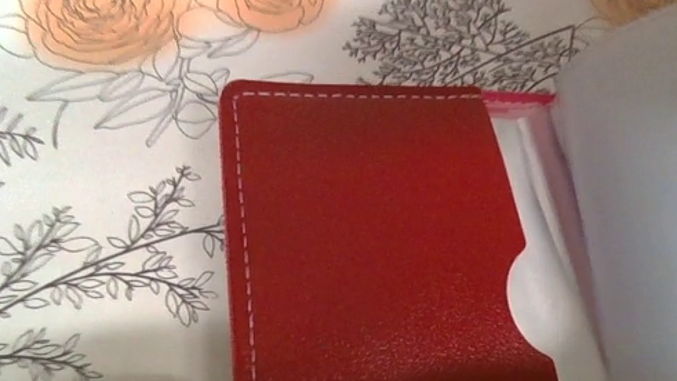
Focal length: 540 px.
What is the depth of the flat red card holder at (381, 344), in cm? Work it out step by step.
Actual size ≈ 5.2 cm
Opposite edges: (232, 332), (511, 317)
Size in the image = √((511 - 232)² + (332 - 317)²) = 279 px
Depth = focal length · actual size / size in the image = 540 · 5.2 / 279 = 10.1 cm
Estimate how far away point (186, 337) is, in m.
0.107
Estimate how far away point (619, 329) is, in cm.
11.1
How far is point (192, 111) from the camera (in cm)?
12.4
